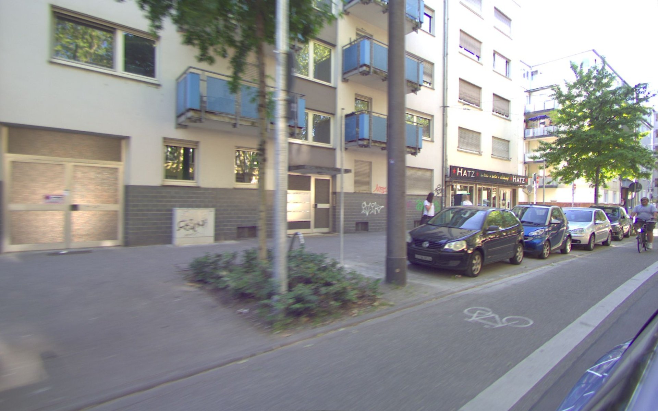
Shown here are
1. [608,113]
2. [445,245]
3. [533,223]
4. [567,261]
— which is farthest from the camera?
[608,113]

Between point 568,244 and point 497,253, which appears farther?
point 568,244

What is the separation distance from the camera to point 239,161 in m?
14.3

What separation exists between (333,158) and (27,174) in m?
9.54

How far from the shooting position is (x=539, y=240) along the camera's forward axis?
9.75 meters

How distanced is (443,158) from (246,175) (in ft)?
35.5

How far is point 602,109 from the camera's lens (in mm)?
19507

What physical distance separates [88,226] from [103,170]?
59.2 inches

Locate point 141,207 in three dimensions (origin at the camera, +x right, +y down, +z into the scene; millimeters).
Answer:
(-5137, 159, 9523)

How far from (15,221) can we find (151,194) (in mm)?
2995

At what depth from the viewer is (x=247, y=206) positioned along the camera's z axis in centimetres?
1148

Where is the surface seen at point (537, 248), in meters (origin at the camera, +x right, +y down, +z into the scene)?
(6.13, 1.31, 9.79)

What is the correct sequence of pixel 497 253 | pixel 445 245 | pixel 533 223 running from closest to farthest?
pixel 445 245
pixel 497 253
pixel 533 223

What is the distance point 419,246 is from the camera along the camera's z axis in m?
7.43

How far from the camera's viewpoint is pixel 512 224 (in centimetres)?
851

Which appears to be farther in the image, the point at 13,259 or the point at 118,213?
the point at 118,213

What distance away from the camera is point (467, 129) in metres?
20.3

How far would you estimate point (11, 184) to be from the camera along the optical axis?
8165 mm

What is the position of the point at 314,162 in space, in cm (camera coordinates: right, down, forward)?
(-40, -146, 1334)

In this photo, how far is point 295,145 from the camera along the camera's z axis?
41.9 feet

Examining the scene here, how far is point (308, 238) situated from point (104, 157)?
648 cm

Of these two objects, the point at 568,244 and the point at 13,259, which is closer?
the point at 13,259

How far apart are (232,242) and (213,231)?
26.3 inches
